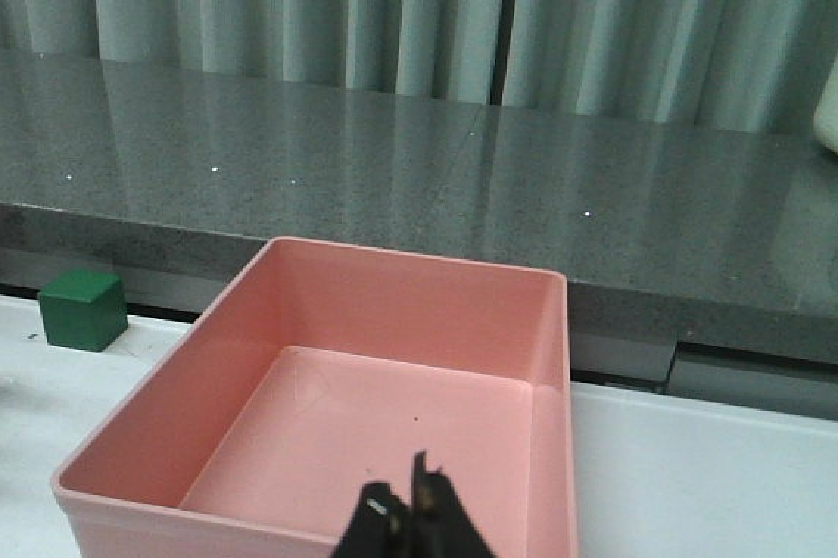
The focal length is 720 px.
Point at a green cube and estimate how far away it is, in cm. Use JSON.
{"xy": [83, 309], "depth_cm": 59.2}
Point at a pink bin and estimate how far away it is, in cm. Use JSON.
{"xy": [342, 359], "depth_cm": 61.3}
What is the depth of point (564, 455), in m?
0.369
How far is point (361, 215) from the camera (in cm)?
66.9
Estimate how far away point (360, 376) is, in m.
0.595
